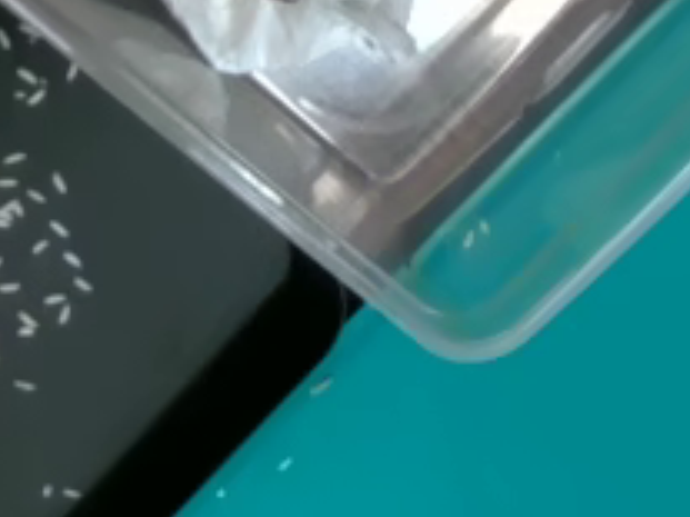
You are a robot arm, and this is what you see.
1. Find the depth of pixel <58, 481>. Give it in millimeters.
Roughly 377 millimeters
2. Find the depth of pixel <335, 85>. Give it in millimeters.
Roughly 331 millimeters
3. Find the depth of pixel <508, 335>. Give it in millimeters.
Roughly 265 millimeters
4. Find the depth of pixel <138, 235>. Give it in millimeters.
Roughly 349 millimeters
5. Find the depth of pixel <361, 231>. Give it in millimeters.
Roughly 356 millimeters
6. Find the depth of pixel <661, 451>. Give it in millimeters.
Roughly 421 millimeters
